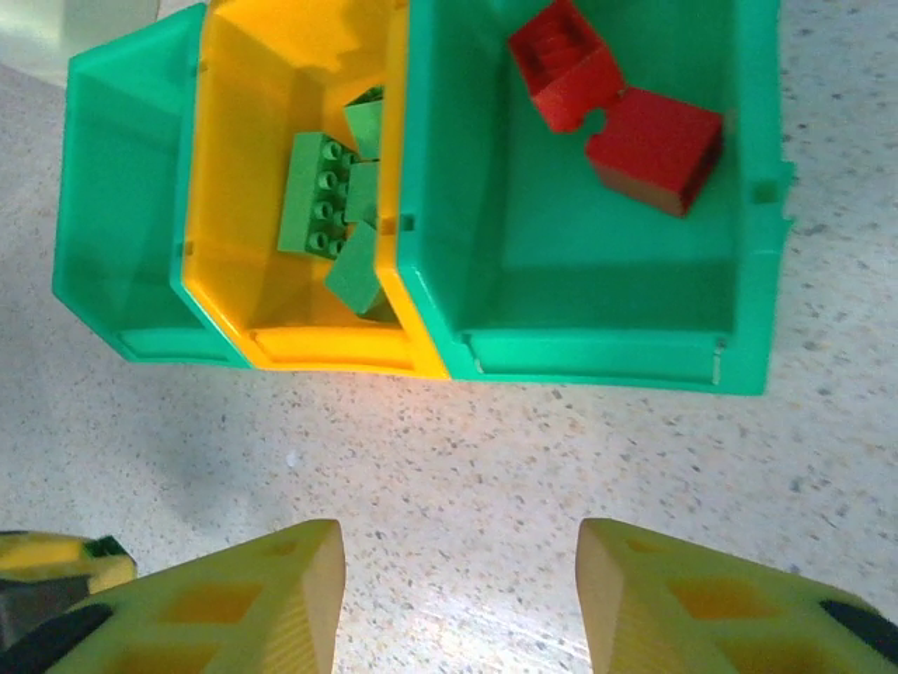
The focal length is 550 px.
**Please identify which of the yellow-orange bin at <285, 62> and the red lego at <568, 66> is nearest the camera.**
the red lego

